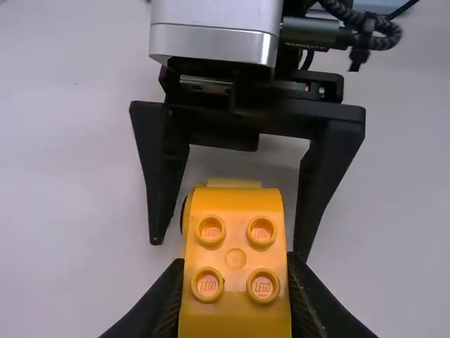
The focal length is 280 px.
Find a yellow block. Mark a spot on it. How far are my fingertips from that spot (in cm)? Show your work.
Where the fingertips would meet: pixel (232, 271), depth ~ 9.5 cm
Yellow block: pixel (235, 282), depth ~ 8.3 cm
Forward = object depth - fingertip depth = 8.3 - 9.5 = -1.2 cm
Right of the fingertips ~ 0.1 cm
Down from the fingertips ~ -0.1 cm
Total distance = sqrt(forward**2 + right**2 + down**2) = sqrt((-1.2)**2 + 0.1**2 + (-0.1)**2) = 1.2 cm
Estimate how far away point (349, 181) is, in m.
0.205
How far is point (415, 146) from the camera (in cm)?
22.6
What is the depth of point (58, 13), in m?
0.380
